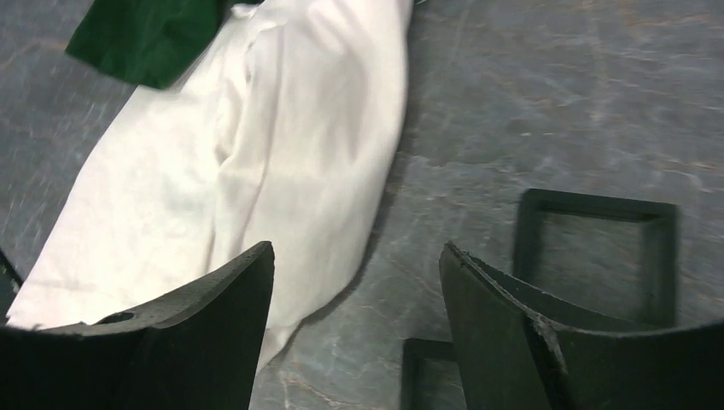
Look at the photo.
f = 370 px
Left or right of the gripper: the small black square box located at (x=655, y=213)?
I'm going with right.
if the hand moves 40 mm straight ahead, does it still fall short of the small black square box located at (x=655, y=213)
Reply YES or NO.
NO
